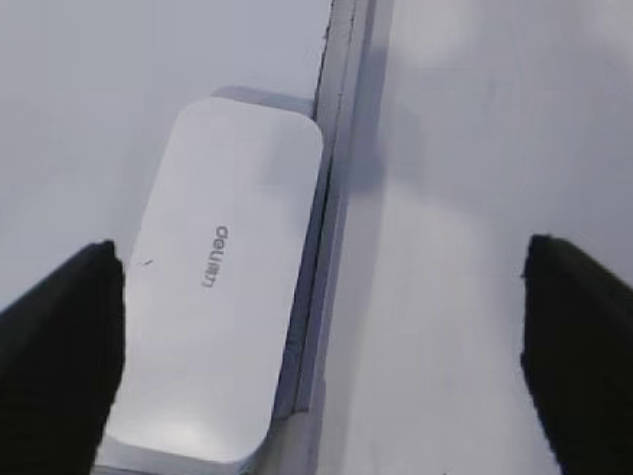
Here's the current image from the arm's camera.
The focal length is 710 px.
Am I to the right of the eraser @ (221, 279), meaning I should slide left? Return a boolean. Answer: True
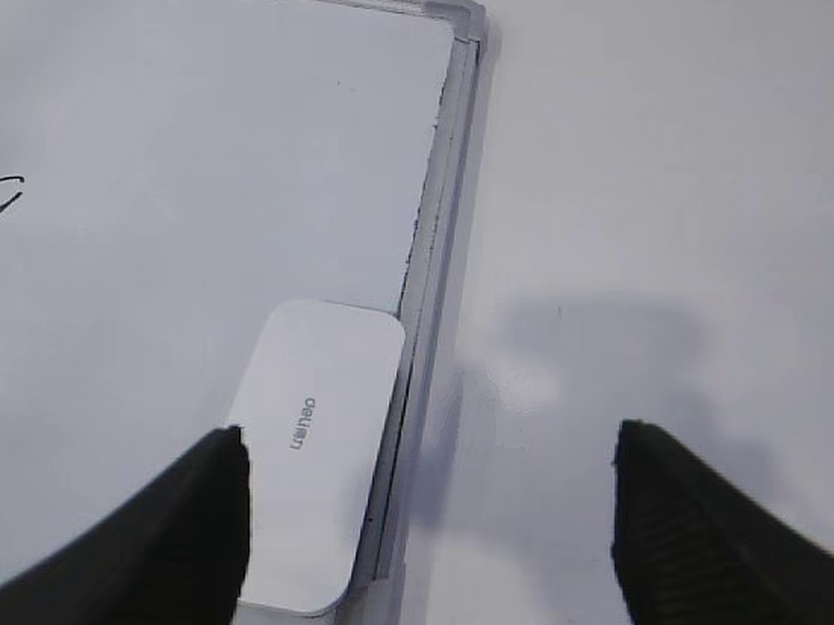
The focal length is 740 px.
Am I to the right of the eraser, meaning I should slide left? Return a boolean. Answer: True
